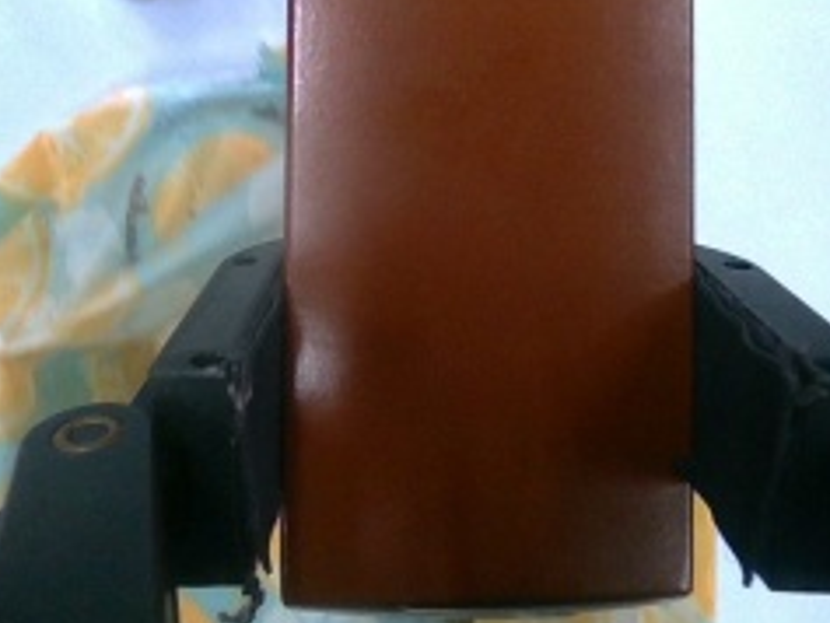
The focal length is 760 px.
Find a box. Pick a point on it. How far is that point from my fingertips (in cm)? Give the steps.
Where the fingertips would meet: at (465, 309), depth ≈ 11.2 cm
Box: at (488, 197), depth ≈ 8.7 cm
Ahead = object depth - fingertip depth = 8.7 - 11.2 = -2.5 cm
Right of the fingertips ≈ 0.1 cm
Down from the fingertips ≈ -1.4 cm
Straight-line distance = √(ahead² + right² + down²) = √((-2.5)² + 0.1² + (-1.4)²) = 2.9 cm
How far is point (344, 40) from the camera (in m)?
0.088
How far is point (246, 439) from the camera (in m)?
0.071
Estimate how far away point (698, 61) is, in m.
0.294
